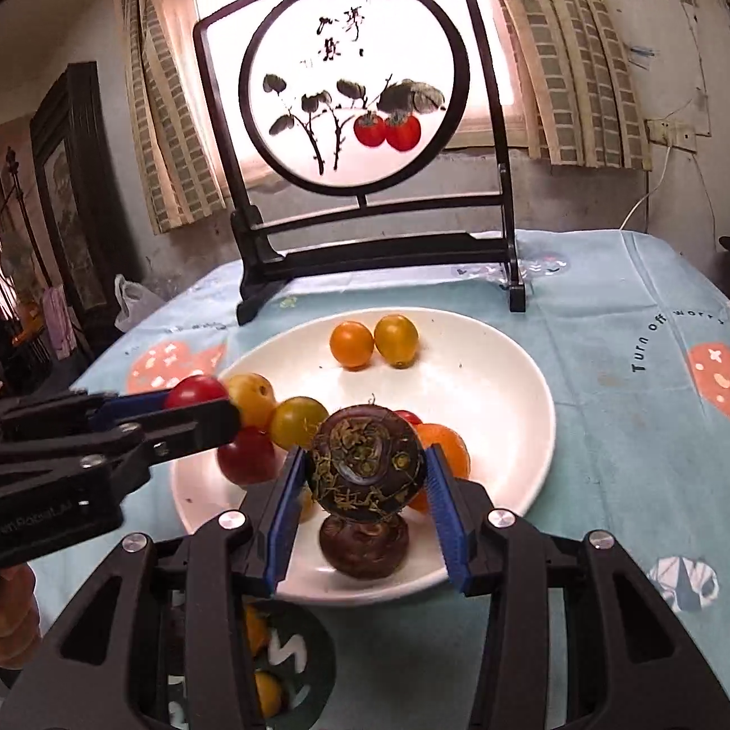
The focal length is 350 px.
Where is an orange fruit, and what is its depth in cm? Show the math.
Position in the image: (349, 341)
Edges: (329, 338), (373, 350)
Size in pixels = √((373 - 329)² + (350 - 338)²) = 46 px
Physical size ≈ 3.7 cm
Distance = focal length × physical size / size in pixels = 350 × 3.7 / 46 = 28.2 cm
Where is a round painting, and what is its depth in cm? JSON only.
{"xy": [343, 95], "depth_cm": 29.8}
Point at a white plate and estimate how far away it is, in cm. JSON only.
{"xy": [474, 381], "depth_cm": 24.9}
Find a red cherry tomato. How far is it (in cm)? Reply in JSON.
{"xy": [246, 462], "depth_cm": 19.3}
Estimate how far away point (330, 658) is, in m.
0.12
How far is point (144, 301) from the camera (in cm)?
99.9
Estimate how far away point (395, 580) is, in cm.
13.0
